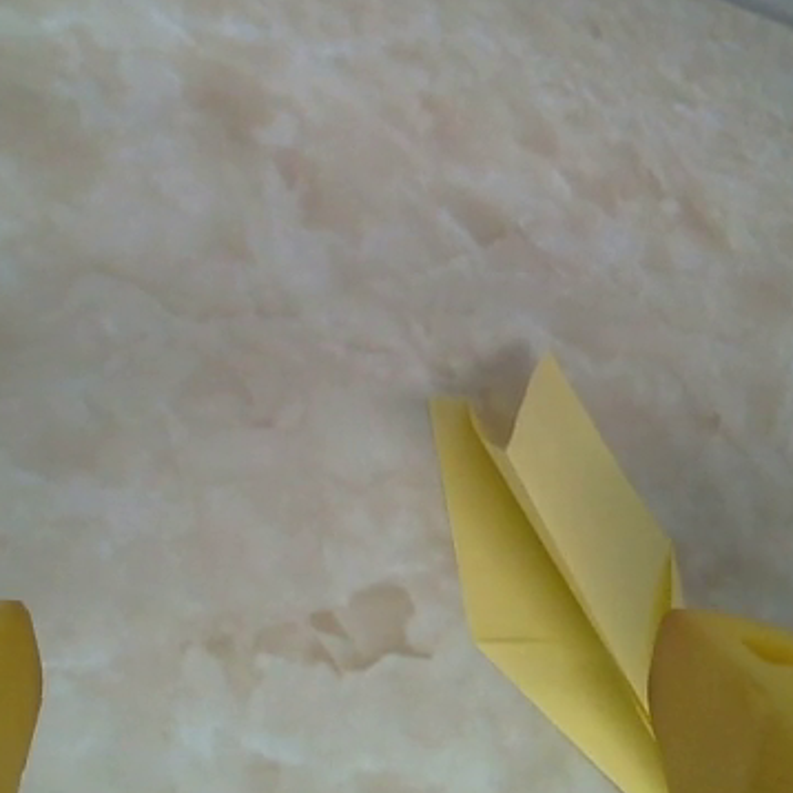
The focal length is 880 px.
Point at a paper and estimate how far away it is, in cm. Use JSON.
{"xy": [537, 592], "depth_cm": 32.4}
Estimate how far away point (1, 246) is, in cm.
29.0
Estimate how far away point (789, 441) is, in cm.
43.7
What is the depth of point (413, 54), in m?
0.439
